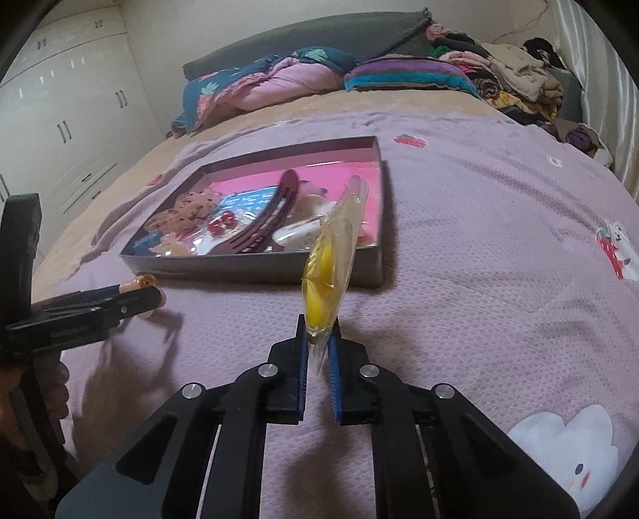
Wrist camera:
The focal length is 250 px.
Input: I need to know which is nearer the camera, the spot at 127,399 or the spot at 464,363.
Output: the spot at 464,363
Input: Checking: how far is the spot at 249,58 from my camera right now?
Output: around 1434 mm
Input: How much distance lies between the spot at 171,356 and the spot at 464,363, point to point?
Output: around 209 mm
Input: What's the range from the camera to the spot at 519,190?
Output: around 206 mm
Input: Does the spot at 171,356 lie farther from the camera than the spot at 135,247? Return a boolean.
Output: false
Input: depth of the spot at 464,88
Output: around 738 mm
